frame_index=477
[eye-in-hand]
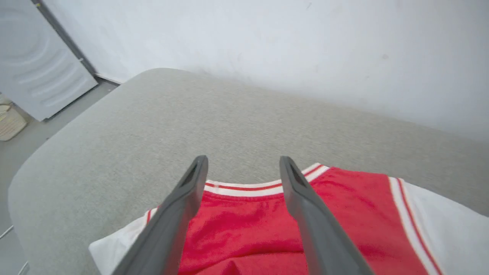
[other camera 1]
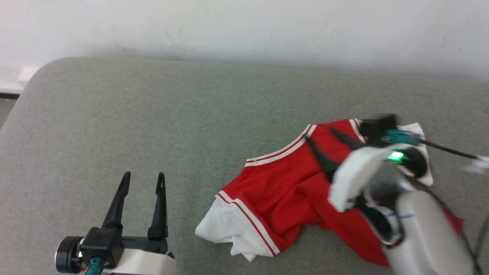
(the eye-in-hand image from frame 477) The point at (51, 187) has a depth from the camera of 314 mm.
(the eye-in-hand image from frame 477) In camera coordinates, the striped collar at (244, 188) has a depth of 243 mm.
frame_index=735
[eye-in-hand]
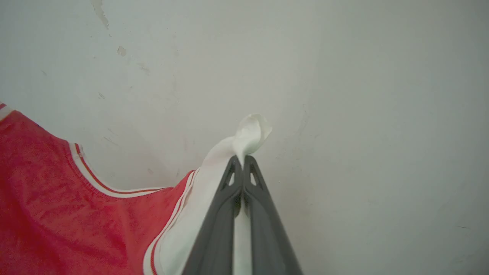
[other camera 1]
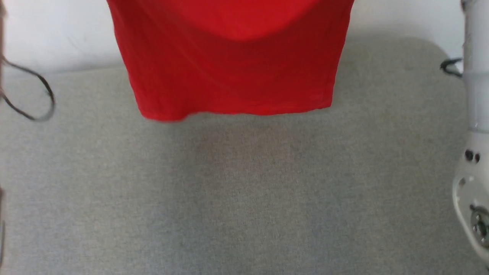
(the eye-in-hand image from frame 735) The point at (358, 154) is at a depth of 367 mm.
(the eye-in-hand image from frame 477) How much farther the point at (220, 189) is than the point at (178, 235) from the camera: 178 mm.
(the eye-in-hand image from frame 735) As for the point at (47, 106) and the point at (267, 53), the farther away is the point at (47, 106).
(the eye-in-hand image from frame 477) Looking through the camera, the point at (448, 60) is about 297 mm away.
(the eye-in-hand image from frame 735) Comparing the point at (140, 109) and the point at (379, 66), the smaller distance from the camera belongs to the point at (379, 66).
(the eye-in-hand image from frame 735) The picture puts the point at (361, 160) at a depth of 371 mm.
